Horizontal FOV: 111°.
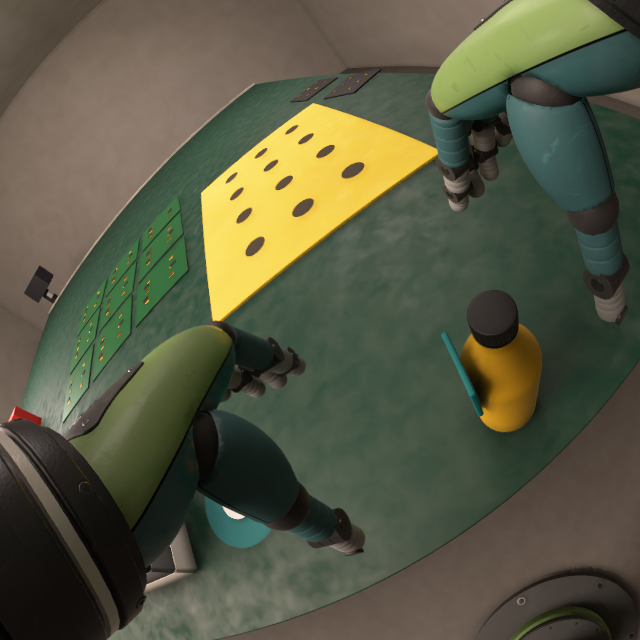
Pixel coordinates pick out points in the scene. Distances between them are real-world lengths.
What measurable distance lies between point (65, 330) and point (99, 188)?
114.51 inches

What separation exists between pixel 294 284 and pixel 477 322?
18.21 inches

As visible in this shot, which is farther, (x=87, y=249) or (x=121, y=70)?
(x=87, y=249)

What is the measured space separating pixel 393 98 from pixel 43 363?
8.751 ft

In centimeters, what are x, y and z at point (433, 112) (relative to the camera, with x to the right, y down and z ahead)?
(5.0, -9.1, 11.9)

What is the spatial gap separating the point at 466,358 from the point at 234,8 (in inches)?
193.95

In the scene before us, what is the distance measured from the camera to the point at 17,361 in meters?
3.402

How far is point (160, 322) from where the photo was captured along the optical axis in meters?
0.866

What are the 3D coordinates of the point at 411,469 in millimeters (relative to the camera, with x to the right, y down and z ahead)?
(104, 170, 340)

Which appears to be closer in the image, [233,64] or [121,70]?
[121,70]

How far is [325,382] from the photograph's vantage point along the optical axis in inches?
18.37

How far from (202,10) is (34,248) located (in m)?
4.004

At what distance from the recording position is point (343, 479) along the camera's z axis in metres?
0.377

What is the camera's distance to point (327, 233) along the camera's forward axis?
628 millimetres

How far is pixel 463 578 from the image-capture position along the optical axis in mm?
749

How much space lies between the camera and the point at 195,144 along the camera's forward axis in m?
2.163

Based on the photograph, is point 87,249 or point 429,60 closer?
point 429,60

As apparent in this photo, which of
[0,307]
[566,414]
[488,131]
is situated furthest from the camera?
[0,307]

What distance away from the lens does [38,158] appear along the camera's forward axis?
2.861 m

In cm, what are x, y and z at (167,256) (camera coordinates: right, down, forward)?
(-54.6, -22.7, 108.4)

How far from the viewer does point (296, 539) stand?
0.362m

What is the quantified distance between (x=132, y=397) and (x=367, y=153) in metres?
0.771

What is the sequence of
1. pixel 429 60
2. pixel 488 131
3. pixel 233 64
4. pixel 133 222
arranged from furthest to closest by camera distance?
pixel 233 64 > pixel 429 60 > pixel 133 222 > pixel 488 131
